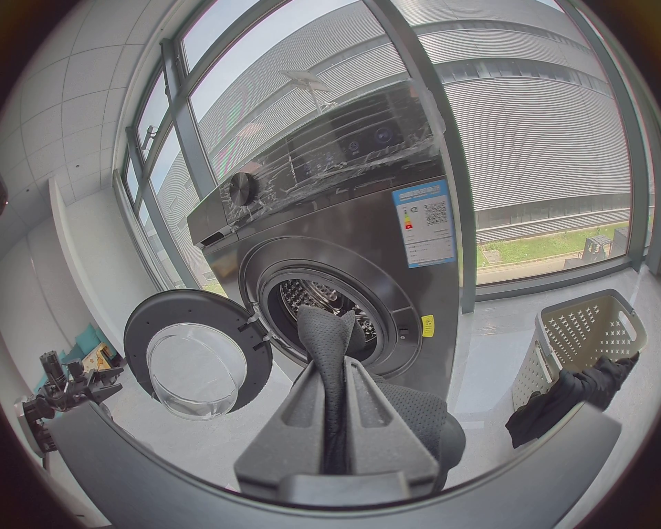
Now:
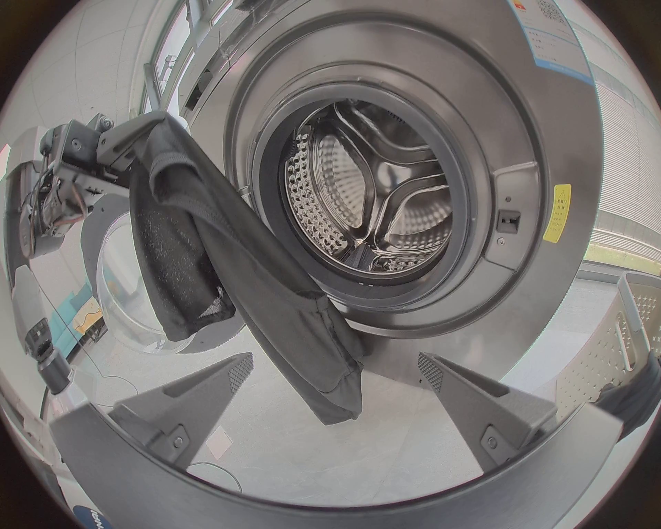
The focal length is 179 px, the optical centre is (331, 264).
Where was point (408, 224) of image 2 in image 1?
hidden
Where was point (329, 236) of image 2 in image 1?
hidden
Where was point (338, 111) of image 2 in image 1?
hidden
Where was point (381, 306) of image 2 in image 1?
hidden
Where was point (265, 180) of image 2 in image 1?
[270, 301]
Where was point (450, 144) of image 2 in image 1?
[366, 304]
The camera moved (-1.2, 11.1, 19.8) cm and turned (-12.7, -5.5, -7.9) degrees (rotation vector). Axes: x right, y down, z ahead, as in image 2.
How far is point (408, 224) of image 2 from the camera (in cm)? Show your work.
In image 1: hidden, so can't triangulate
Depth ≈ 47.4 cm
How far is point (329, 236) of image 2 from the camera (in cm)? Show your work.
In image 1: hidden, so can't triangulate
Depth ≈ 56.1 cm
